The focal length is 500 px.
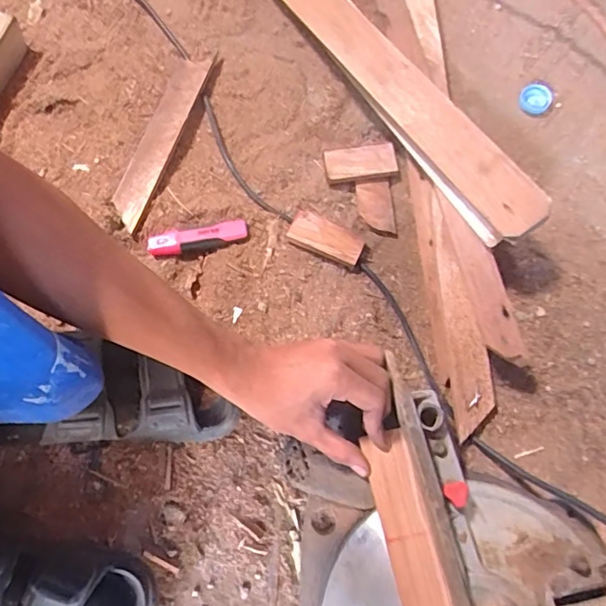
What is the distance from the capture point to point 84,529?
44.1 centimetres

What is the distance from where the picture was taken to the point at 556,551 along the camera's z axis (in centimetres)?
38.1

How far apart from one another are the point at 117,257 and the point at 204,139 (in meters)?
0.289

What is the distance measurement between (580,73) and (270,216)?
38.6 cm

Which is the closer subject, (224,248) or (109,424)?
(109,424)

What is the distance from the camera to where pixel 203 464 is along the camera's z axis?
45.7cm

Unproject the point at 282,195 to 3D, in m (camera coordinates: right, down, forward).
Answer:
(-0.022, -0.118, 0.553)

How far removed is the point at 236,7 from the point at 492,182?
1.387 ft

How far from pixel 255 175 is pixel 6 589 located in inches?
17.22

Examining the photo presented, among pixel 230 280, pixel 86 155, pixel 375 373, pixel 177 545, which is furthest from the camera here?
pixel 86 155

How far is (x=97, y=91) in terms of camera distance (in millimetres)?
617

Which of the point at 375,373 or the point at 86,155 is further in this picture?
the point at 86,155

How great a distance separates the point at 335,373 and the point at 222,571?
215mm

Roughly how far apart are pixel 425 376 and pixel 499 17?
17.15 inches

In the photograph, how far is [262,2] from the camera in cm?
65.6

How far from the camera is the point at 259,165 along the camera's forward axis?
0.572 meters

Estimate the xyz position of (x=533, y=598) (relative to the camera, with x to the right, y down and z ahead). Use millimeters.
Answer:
(168, 215, 365)

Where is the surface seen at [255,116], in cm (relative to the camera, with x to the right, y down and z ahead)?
(-5.7, -22.4, 60.2)

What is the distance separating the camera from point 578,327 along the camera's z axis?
1.606 feet

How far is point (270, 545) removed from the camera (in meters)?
0.434

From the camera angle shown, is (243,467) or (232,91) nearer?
(243,467)

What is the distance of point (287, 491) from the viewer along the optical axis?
17.66 inches

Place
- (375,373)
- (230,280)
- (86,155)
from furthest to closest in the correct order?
(86,155)
(230,280)
(375,373)
